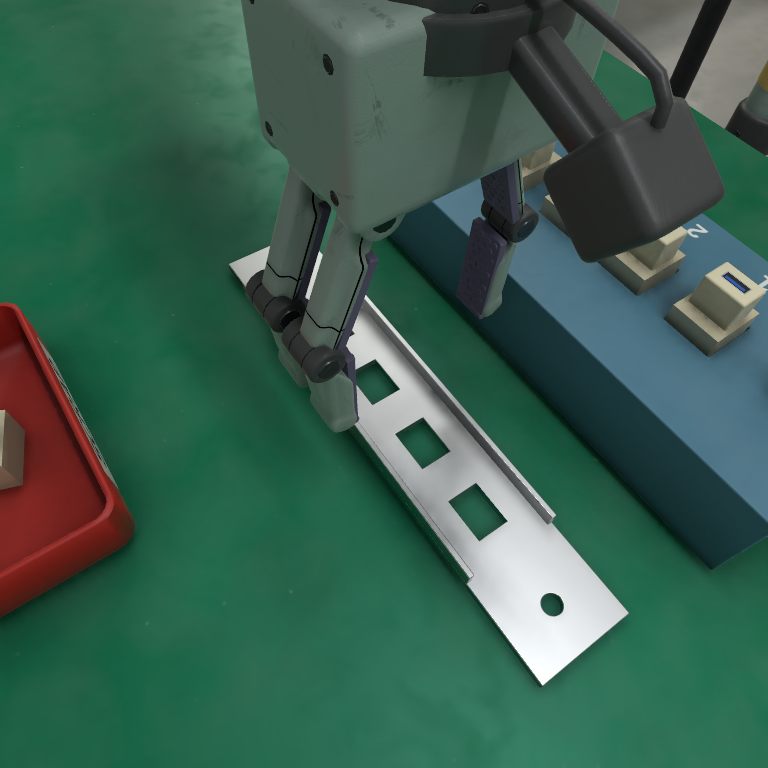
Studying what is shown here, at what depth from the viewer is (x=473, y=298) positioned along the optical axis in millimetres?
287

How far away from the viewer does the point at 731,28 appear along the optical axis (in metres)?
2.105

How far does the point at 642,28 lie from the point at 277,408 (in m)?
2.314

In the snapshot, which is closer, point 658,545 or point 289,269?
point 289,269

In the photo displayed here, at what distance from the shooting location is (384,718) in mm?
254

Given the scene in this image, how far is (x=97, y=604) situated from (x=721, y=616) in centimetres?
27.6

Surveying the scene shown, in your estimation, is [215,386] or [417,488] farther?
[215,386]

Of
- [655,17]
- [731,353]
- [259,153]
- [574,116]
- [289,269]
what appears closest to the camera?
[574,116]

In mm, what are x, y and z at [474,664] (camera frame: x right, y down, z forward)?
(38, 119, 266)

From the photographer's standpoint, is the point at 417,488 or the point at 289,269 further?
the point at 417,488

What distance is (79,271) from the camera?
0.377 metres

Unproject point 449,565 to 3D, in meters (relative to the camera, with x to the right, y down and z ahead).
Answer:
(0.030, 0.083, 0.287)

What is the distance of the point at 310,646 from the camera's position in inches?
10.53

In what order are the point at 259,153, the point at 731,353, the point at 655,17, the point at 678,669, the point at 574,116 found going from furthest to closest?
the point at 655,17, the point at 259,153, the point at 731,353, the point at 678,669, the point at 574,116

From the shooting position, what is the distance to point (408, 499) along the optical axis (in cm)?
29.2

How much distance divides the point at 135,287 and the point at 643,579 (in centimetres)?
31.6

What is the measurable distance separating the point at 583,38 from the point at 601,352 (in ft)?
0.511

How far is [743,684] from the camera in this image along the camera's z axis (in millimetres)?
265

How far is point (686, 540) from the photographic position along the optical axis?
29.5cm

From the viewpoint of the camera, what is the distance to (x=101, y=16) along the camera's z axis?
53.1 cm

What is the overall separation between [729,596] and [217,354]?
0.281m

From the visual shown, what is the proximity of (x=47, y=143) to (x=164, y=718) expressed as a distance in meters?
0.386

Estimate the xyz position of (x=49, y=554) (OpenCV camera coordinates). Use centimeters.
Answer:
(-13.5, 6.9, 25.2)
